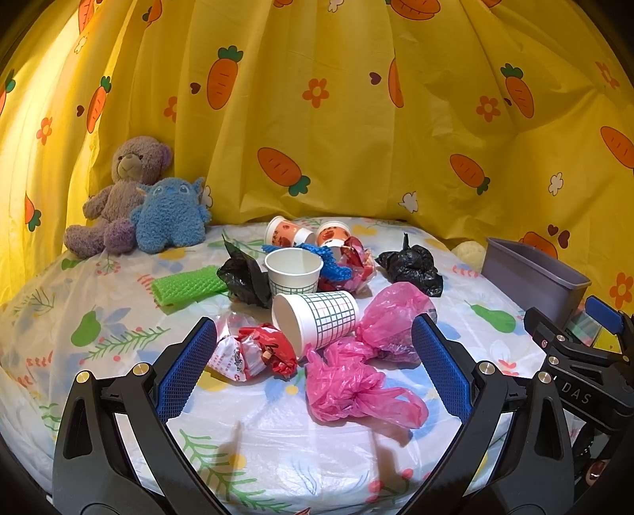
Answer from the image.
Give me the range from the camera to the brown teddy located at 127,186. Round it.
approx. 49cm
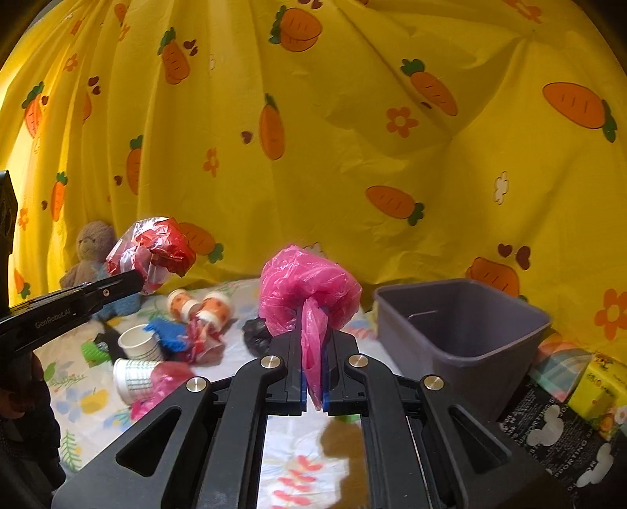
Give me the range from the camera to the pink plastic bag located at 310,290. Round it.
approx. 12cm
